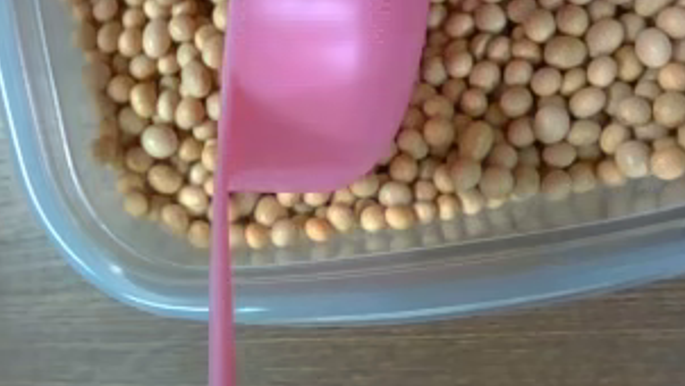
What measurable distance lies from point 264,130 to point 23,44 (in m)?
0.065

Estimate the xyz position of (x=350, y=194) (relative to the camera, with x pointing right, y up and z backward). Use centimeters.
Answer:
(0.1, 0.0, -16.6)

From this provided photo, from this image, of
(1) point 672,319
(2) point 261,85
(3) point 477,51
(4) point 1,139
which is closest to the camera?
(2) point 261,85

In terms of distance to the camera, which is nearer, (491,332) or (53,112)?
(53,112)

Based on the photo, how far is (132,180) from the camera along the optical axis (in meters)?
0.166

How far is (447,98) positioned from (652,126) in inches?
1.58

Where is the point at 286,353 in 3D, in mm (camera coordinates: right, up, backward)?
(-17, -49, -221)

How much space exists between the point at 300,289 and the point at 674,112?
0.080 metres

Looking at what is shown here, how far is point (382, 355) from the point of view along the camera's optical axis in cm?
21.5

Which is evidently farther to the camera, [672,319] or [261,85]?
[672,319]

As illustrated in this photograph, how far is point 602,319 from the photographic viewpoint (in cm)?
20.2

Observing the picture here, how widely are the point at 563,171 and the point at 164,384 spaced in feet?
0.461

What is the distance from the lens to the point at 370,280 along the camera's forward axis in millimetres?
139

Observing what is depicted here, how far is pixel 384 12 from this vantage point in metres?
0.118

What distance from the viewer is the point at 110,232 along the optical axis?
152 millimetres

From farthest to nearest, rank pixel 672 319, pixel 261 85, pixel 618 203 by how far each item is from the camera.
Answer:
pixel 672 319, pixel 618 203, pixel 261 85

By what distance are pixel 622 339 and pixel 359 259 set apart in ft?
0.303

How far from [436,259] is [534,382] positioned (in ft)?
0.283

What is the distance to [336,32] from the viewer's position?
11.5 centimetres

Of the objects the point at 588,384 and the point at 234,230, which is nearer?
the point at 234,230

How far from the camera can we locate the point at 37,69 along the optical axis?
0.151m

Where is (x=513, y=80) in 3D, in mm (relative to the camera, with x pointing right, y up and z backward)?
(35, 23, -162)

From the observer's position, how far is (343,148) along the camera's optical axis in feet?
0.411
